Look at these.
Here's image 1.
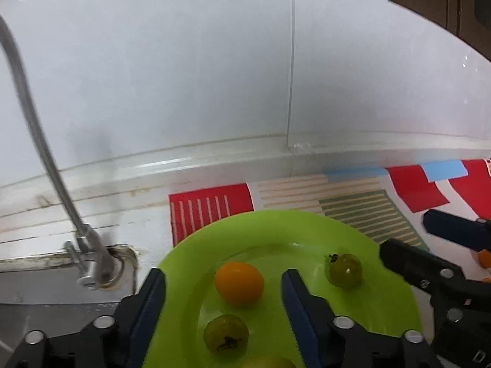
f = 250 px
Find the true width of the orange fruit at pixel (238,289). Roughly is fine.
4 centimeters
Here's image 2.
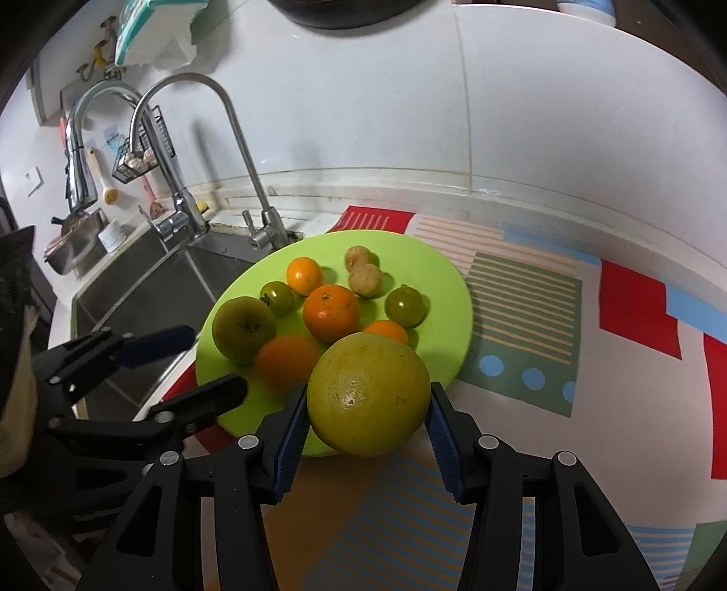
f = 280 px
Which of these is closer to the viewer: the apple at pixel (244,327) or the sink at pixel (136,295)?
The apple
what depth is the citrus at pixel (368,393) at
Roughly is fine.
9 centimeters
